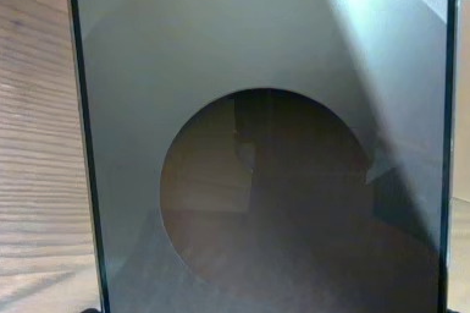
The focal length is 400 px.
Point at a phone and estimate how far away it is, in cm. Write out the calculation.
Position in the image: (266, 76)
Edges: (90, 191), (449, 191)
Apparent size = 449 - 90 = 359 px
Actual size ≈ 7.7 cm
Depth = focal length · actual size / apparent size = 400 · 7.7 / 359 = 8.6 cm
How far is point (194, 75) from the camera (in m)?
0.080
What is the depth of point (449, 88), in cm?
8.0
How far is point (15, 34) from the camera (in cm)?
22.2
